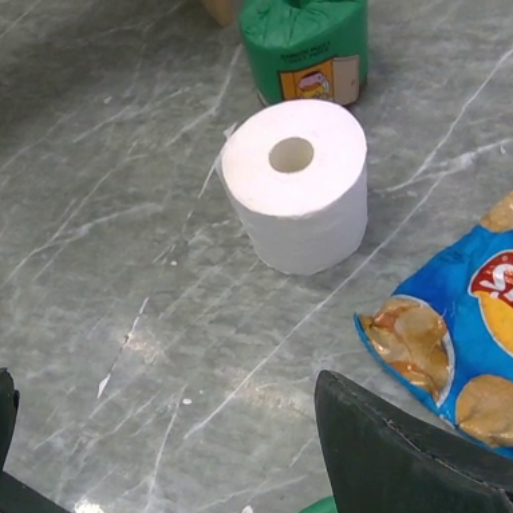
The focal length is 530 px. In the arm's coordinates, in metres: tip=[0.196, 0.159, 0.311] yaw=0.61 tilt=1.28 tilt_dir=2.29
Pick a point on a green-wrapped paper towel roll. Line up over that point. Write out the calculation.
Green-wrapped paper towel roll: at (307, 46)
Going straight down, the gripper lands at: (308, 480)
Gap right in the image ≈ 0.041 m
Gap up in the image ≈ 0.346 m
Image right, in the arm's axes = (cos(yaw), sin(yaw)) = (cos(0.61), sin(0.61)) = (0.820, 0.573)
Image up, in the arm's axes = (-sin(yaw), cos(yaw)) = (-0.573, 0.820)
Move = gap right × image right + gap up × image up = 0.041 × (0.820, 0.573) + 0.346 × (-0.573, 0.820) = (-0.165, 0.307) m
Goal = tip + move = (0.196, 0.159) + (-0.165, 0.307) = (0.031, 0.466) m
Length of the move = √((-0.165)² + 0.307²) = 0.349 m
Lined up already (within 0.02 m)? 0.349 ≥ 0.02, so no
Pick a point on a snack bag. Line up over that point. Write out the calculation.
Snack bag: at (488, 334)
Going straight down, the gripper lands at: (308, 480)
Gap right in the image ≈ 0.143 m
Gap up in the image ≈ 0.098 m
Image right, in the arm's axes = (cos(yaw), sin(yaw)) = (cos(0.61), sin(0.61)) = (0.820, 0.573)
Image up, in the arm's axes = (-sin(yaw), cos(yaw)) = (-0.573, 0.820)
Move = gap right × image right + gap up × image up = 0.143 × (0.820, 0.573) + 0.098 × (-0.573, 0.820) = (0.061, 0.162) m
Goal = tip + move = (0.196, 0.159) + (0.061, 0.162) = (0.257, 0.321) m
Length of the move = √(0.061² + 0.162²) = 0.173 m
Lined up already (within 0.02 m)? 0.173 ≥ 0.02, so no
